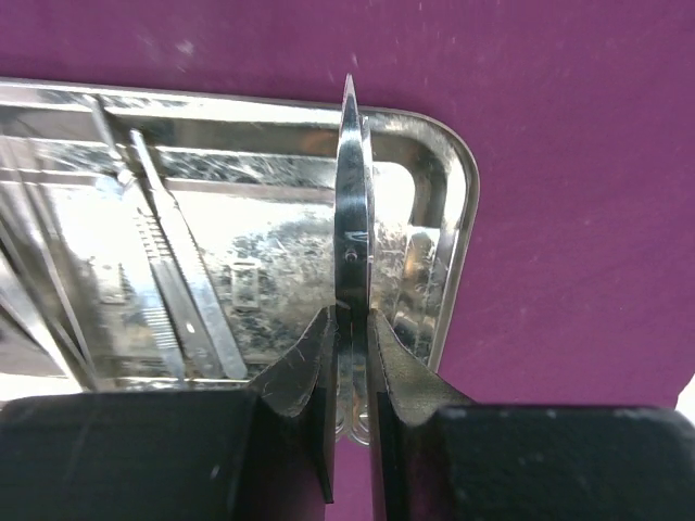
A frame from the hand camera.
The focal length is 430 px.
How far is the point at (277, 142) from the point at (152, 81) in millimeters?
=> 48
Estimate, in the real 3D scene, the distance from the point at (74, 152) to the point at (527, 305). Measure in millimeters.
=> 207
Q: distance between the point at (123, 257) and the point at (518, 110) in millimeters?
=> 173
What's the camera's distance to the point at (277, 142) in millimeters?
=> 164
